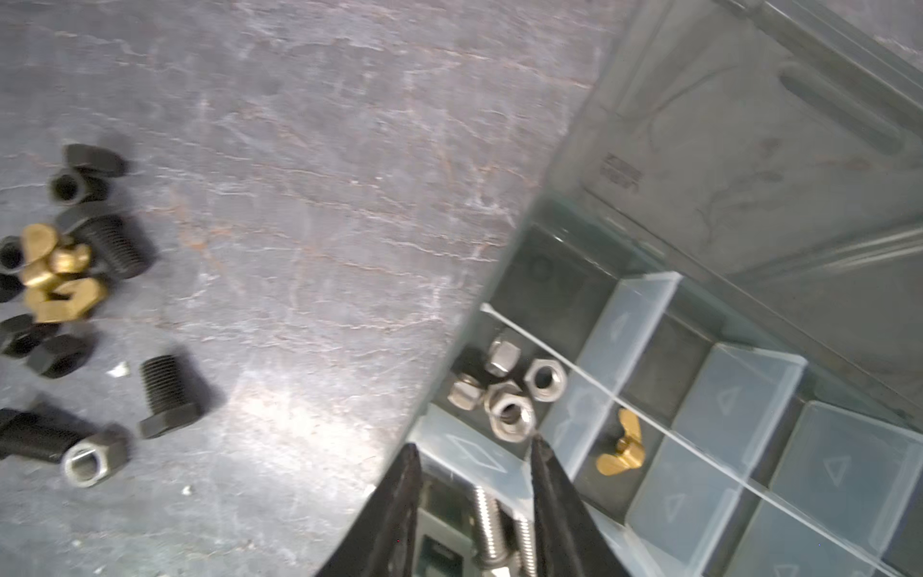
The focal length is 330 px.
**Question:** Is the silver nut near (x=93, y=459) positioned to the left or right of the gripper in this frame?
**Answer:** Left

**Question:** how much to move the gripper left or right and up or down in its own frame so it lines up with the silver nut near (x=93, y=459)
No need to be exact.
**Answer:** 23 cm to the left, then 8 cm down

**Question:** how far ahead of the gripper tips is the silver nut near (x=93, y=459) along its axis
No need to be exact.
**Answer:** 6 cm

